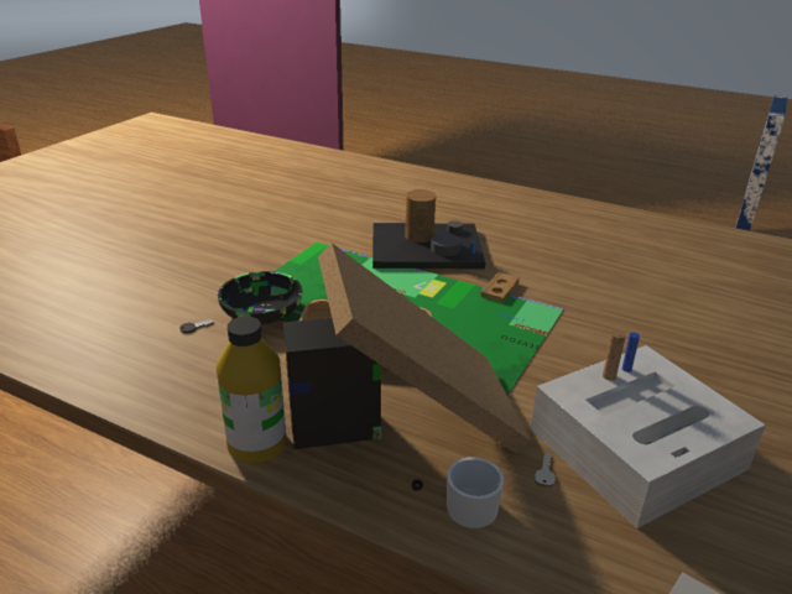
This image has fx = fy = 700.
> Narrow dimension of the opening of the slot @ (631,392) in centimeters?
Around 3 cm
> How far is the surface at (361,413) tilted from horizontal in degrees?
Around 90°
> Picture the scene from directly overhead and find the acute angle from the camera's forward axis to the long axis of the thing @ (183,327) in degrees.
Around 53°
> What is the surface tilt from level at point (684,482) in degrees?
Around 90°
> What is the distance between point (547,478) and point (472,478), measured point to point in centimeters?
Around 8 cm
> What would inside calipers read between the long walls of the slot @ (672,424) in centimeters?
Around 2 cm
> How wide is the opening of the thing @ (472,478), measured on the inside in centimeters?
Around 4 cm
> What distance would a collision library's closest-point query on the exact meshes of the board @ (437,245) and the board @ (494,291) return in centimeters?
Around 3 cm
